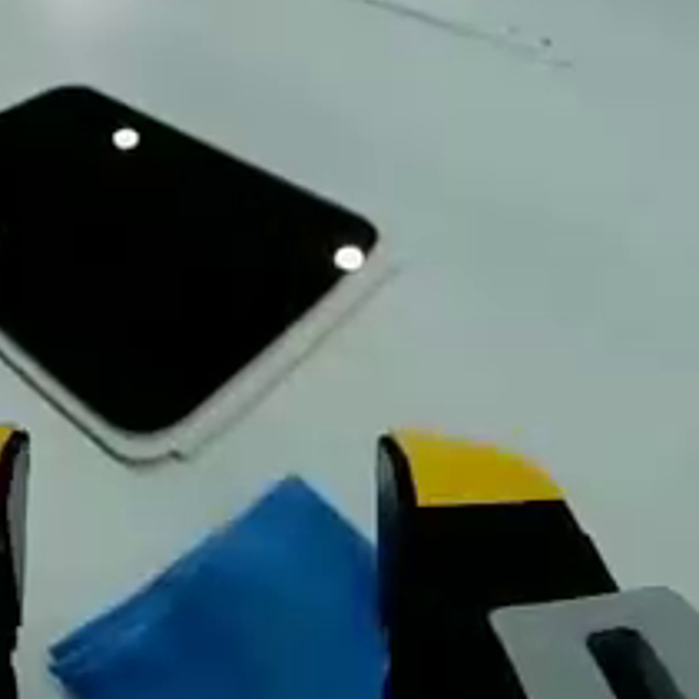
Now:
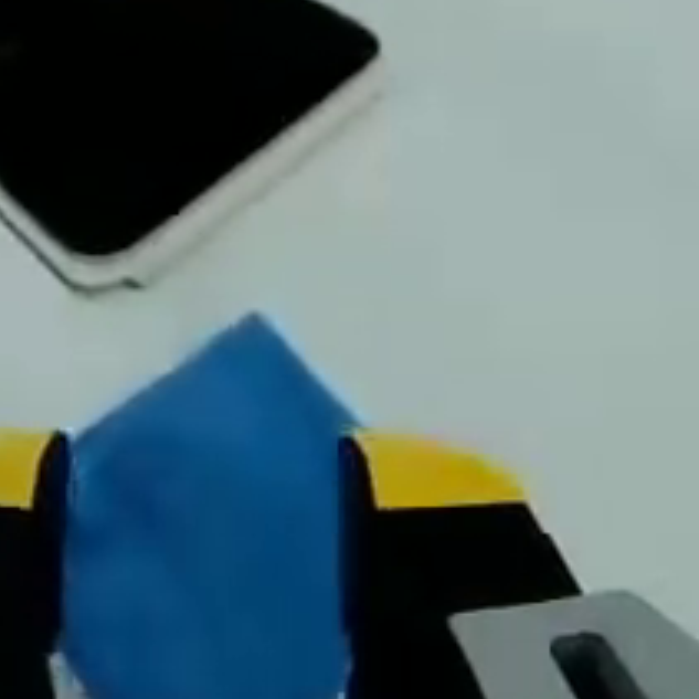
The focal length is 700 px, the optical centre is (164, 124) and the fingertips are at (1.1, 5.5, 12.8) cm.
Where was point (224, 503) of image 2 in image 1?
[282, 634]
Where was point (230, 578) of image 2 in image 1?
[289, 697]
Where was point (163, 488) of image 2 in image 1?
[217, 631]
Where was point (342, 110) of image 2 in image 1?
[354, 294]
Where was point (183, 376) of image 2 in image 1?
[230, 533]
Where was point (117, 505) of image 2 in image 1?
[177, 646]
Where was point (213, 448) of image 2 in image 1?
[260, 594]
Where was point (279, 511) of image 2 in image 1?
[331, 637]
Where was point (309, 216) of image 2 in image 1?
[332, 389]
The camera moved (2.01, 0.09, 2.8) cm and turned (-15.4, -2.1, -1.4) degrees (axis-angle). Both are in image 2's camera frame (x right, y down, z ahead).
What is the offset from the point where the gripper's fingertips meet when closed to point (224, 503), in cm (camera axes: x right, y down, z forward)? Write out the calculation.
Match in image 1: (282, 634)
Lens distortion: too large to triangulate
Estimated depth ≈ 14.9 cm
Right of the camera ≈ 1.4 cm
Down from the camera ≈ 9.0 cm
Offset = (right, down, depth) − fingertips = (1.4, 9.0, 14.9) − (1.1, 5.5, 12.8) = (0.3, 3.5, 2.1) cm
Between the fingers? no
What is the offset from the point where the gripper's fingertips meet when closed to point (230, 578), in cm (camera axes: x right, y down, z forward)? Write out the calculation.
Match in image 1: (289, 697)
Lens distortion: too large to triangulate
Estimated depth ≈ 13.9 cm
Right of the camera ≈ 1.5 cm
Down from the camera ≈ 10.7 cm
Offset = (right, down, depth) − fingertips = (1.5, 10.7, 13.9) − (1.1, 5.5, 12.8) = (0.4, 5.2, 1.1) cm
Between the fingers? no
